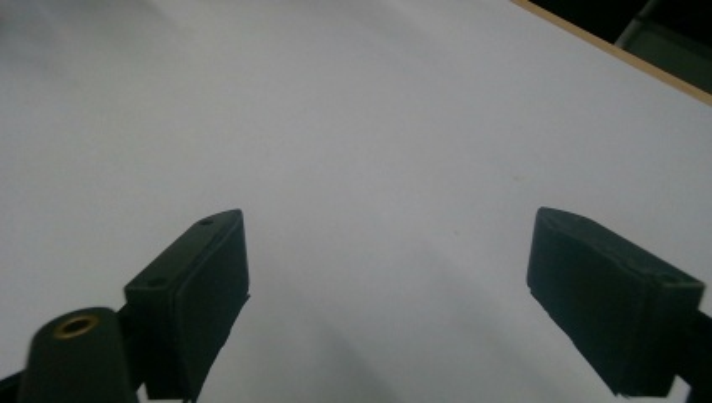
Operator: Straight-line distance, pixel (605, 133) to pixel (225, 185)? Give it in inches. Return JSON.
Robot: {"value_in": 10.6}
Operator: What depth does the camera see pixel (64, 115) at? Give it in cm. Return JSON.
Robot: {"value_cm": 19.0}
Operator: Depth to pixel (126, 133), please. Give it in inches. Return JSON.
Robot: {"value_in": 7.5}
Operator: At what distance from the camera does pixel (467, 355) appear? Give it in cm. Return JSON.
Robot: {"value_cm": 14.7}
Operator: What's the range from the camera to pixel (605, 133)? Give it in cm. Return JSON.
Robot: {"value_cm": 26.9}
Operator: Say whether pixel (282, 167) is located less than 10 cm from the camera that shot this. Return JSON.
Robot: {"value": false}
